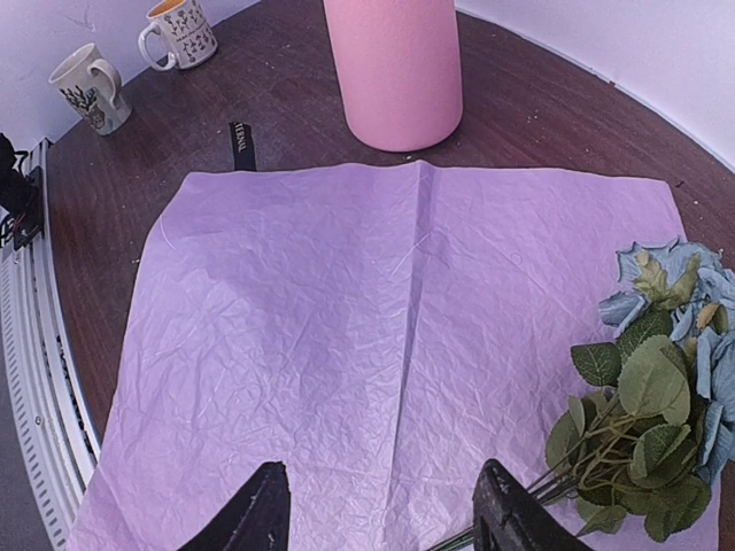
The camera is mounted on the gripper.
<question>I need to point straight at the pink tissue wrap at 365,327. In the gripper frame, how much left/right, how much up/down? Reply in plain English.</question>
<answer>The gripper should go 0.9 cm left and 7.0 cm down.</answer>
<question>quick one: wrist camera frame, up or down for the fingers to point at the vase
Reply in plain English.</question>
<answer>Shift up, then it points at the vase.</answer>
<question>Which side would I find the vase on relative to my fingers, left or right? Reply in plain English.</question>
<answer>Right, judging by the image.</answer>
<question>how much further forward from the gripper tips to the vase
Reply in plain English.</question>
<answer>About 25.1 cm, forward only.</answer>
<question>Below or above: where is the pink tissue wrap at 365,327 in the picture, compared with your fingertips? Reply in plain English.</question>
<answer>In the picture, the pink tissue wrap at 365,327 is above the fingertips.</answer>
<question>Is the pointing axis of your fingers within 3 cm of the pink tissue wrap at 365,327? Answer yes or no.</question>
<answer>no</answer>
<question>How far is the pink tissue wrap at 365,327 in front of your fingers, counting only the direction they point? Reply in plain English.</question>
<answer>Approx. 19.3 cm.</answer>
